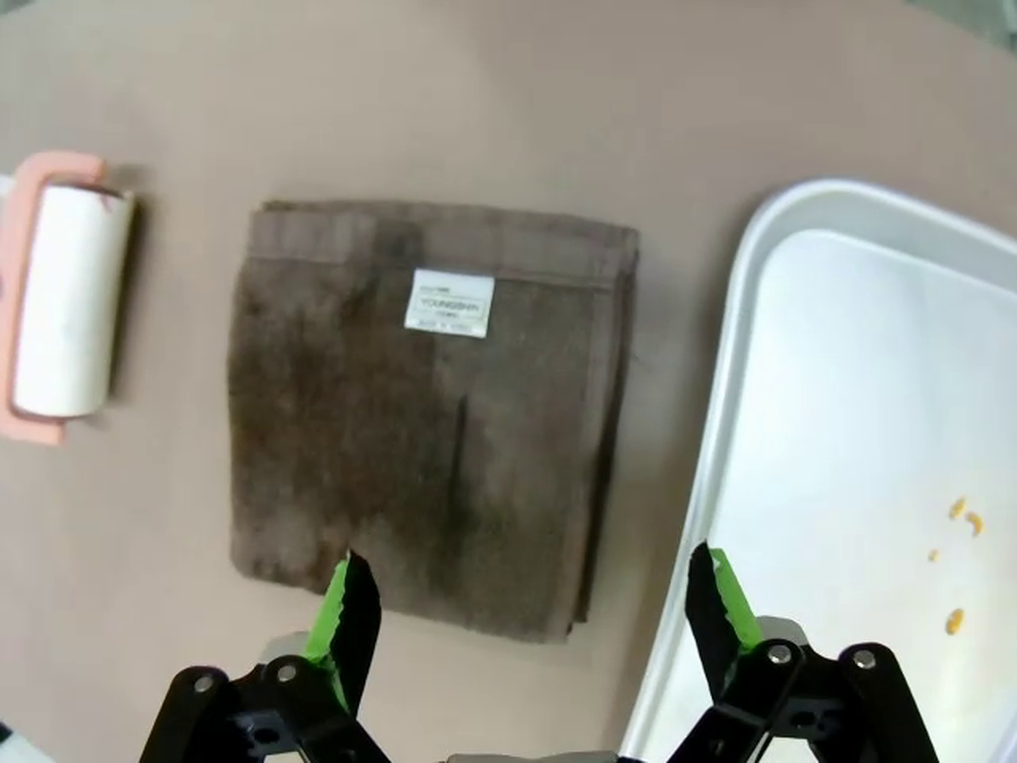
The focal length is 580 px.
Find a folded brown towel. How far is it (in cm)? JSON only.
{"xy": [431, 431], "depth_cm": 22.2}
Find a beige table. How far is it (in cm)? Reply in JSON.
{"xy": [479, 112], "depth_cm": 22.2}
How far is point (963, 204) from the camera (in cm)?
19.7
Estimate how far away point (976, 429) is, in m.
0.20
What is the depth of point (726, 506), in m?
0.22
